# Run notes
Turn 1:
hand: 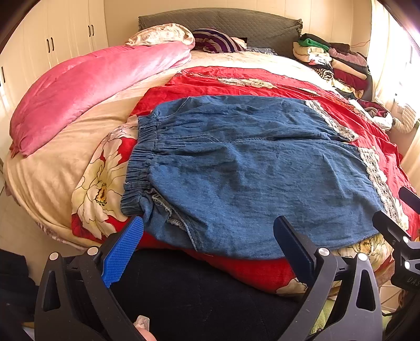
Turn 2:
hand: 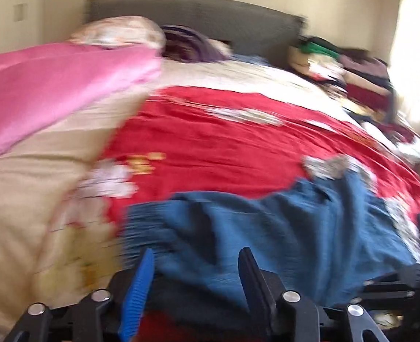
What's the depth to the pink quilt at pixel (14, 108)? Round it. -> approx. 14 inches
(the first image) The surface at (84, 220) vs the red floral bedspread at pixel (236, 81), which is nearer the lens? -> the surface at (84, 220)
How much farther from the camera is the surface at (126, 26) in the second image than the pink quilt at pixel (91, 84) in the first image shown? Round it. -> 24 inches
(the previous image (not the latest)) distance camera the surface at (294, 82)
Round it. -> approx. 22 inches
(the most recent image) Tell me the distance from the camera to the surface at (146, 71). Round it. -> approx. 32 inches
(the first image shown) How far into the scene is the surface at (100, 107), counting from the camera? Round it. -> approx. 16 inches
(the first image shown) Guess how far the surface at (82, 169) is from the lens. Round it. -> approx. 9 inches
